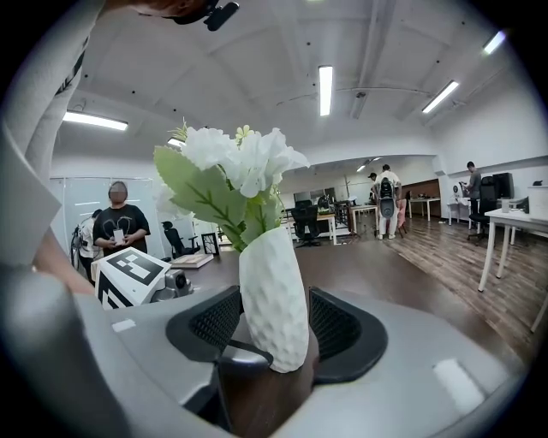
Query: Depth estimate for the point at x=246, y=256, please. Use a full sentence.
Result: The estimated depth of the point at x=246, y=256 from the camera is 0.1 metres.
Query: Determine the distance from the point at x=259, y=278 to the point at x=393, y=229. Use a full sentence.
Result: A straight line from the point at x=259, y=278 to the point at x=393, y=229 would be 3.4 metres long.
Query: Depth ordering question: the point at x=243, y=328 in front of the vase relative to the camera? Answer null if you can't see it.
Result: No
